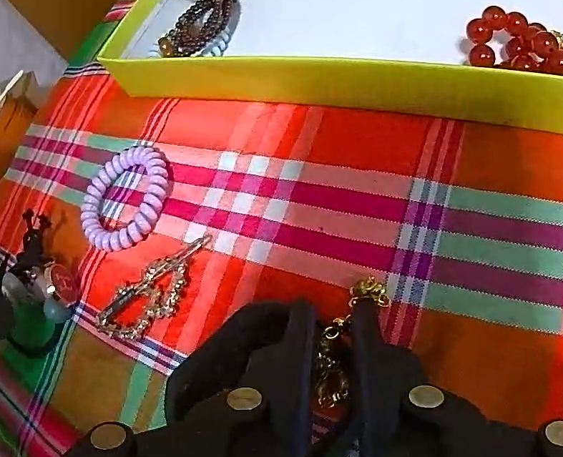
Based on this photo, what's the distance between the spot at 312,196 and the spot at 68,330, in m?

0.128m

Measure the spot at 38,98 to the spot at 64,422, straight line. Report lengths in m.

0.873m

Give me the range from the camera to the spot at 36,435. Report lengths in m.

0.168m

